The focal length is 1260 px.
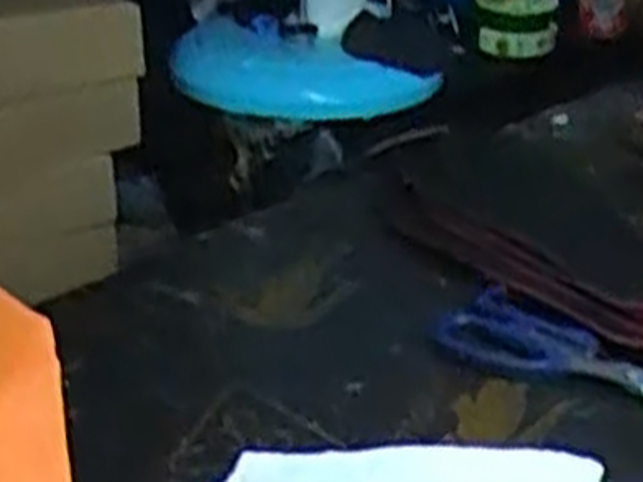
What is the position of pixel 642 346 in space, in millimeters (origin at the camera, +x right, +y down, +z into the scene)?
(176, 58, 686)

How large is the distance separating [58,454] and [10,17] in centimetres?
69.0

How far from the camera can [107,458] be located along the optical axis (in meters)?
0.621

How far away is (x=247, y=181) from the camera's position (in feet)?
3.929

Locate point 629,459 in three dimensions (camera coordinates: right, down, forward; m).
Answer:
(0.149, 0.106, 0.608)

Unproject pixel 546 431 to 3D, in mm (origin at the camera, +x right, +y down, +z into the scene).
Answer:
(112, 95, 625)

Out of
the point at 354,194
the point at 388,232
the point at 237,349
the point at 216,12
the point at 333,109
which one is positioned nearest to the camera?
the point at 237,349

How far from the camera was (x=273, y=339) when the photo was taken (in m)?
0.721

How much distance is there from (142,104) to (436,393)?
701 mm

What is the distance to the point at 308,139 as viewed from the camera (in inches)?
47.68

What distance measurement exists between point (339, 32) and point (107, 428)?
828 mm

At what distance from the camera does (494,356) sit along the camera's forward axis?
68.6 cm

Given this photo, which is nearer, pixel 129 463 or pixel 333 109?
pixel 129 463

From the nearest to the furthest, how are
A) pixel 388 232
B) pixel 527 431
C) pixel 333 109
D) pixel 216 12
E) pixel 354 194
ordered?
pixel 527 431, pixel 388 232, pixel 354 194, pixel 333 109, pixel 216 12

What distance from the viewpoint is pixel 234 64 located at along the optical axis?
1251 millimetres

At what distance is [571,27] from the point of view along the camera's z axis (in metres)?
1.479

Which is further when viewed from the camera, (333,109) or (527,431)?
(333,109)

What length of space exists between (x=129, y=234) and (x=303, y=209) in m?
0.506

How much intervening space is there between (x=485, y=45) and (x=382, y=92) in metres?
0.215

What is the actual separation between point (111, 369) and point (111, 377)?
11 millimetres

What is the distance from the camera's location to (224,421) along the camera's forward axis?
65.1cm

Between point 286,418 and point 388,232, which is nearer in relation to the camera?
point 286,418

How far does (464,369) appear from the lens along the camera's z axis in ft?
2.234
